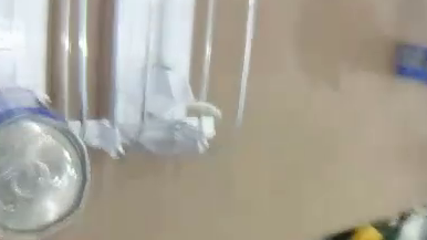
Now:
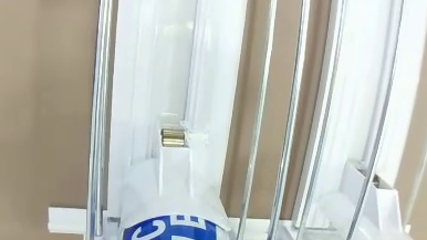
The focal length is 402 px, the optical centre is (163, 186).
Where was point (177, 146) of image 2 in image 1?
[4, 52]
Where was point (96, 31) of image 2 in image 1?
out of view
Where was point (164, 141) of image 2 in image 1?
out of view
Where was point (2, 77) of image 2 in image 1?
out of view
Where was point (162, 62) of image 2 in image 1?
out of view
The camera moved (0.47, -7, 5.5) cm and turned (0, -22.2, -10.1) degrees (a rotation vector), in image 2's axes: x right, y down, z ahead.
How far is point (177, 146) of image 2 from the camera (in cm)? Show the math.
Match in image 1: (4, 52)
Lens distortion: too large to triangulate
Depth by eye ≈ 19.2 cm
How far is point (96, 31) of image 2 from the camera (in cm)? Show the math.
Match in image 1: out of view, so can't triangulate
Depth by eye ≈ 19.6 cm
